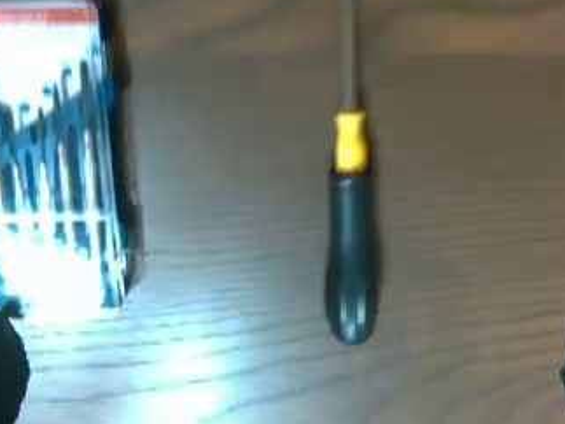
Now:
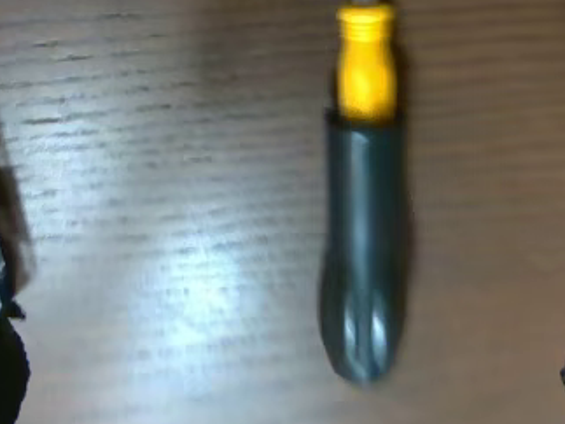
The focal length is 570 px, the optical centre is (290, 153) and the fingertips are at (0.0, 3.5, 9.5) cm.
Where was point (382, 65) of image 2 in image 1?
[358, 142]
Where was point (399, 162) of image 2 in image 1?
[371, 199]
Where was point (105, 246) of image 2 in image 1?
[190, 256]
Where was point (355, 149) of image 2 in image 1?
[344, 192]
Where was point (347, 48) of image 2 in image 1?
[339, 133]
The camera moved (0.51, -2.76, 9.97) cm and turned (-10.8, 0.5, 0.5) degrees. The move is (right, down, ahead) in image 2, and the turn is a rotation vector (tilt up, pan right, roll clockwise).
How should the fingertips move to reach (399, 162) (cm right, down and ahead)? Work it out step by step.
Match in image 1: (371, 199)
Lens distortion: small
Without the rotation = (371, 199) rotated by (10.8, -0.5, -0.5) degrees = (366, 91)
Shift in y = 91 - 162 = -71 px
Pixels from centre = 91 - 153 = -62 px
Depth = (focal length × move down - pixels from centre × move ahead) / shift = (570 × (-2.76) - (-62) × 9.97) / (-71) = (-1573.2 - (-618.14)) / (-71) = -955.06 / (-71) = 13.5 cm
Right of the camera = (x - centre x) × depth / focal length = (399 - 290) × 13.5 / 570 = 2.6 cm
Down from the camera = (y - centre y) × depth / focal length = (162 - 153) × 13.5 / 570 = 0.2 cm
From the fingertips = (right, down, depth) - fingertips = (2.6, 0.2, 13.5) - (0.0, 3.5, 9.5) = (2.6, -3.3, 4.0) cm
Would the fingertips close on that exact spot? no
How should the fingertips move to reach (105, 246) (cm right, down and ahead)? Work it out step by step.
Match in image 1: (190, 256)
Lens distortion: small
Without the rotation = (190, 256) rotated by (10.8, -0.5, -0.5) degrees = (187, 148)
Shift in y = 148 - 246 = -98 px
Pixels from centre = 148 - 153 = -5 px
Depth = (focal length × move down - pixels from centre × move ahead) / shift = (570 × (-2.76) - (-5) × 9.97) / (-98) = (-1573.2 - (-49.85)) / (-98) = -1523.35 / (-98) = 15.5 cm
Right of the camera = (x - centre x) × depth / focal length = (105 - 290) × 15.5 / 570 = -5.0 cm
Down from the camera = (y - centre y) × depth / focal length = (246 - 153) × 15.5 / 570 = 2.5 cm
From the fingertips = (right, down, depth) - fingertips = (-5.0, 2.5, 15.5) - (0.0, 3.5, 9.5) = (-5.0, -1.0, 6.0) cm
Would the fingertips close on that exact spot? no
